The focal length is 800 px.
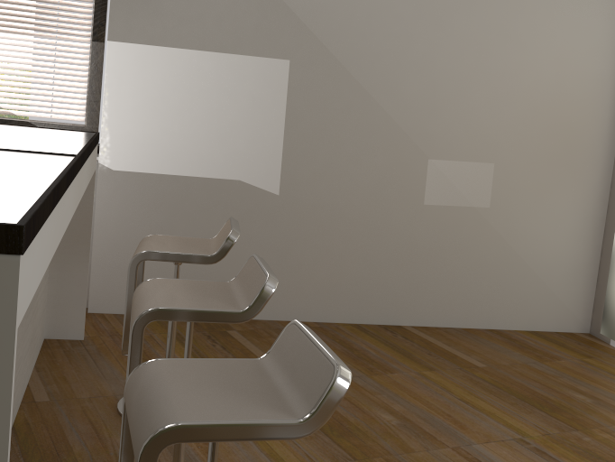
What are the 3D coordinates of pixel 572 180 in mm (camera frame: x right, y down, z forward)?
(1803, -342, 5433)

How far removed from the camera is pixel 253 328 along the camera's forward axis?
4950 millimetres

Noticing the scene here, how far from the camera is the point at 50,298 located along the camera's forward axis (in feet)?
14.2

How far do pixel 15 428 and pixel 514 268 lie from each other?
3.44 meters

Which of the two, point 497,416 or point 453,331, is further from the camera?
point 453,331

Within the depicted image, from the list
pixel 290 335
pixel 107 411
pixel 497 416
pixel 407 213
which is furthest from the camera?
pixel 407 213

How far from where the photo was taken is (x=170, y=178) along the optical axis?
16.0 feet

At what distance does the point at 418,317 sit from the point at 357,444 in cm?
206

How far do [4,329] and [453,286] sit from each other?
424 centimetres

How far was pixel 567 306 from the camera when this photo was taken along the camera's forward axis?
18.3 ft

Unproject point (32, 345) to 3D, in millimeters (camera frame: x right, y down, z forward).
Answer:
(-1278, 528, 3741)

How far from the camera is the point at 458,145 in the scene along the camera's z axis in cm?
522

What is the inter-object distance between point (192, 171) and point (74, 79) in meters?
0.94

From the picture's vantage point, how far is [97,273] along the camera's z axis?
4.88 m

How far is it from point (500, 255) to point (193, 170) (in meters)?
2.14

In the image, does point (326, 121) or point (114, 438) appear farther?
point (326, 121)

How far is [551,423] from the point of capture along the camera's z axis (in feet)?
12.7

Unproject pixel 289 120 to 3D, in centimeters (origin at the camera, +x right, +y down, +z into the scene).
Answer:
(-11, -69, 496)

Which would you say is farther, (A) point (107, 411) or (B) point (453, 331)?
(B) point (453, 331)

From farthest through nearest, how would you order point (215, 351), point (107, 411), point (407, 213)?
point (407, 213) → point (215, 351) → point (107, 411)

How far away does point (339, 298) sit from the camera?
5232 mm

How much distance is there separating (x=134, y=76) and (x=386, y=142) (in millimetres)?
1620

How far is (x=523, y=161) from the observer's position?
533cm
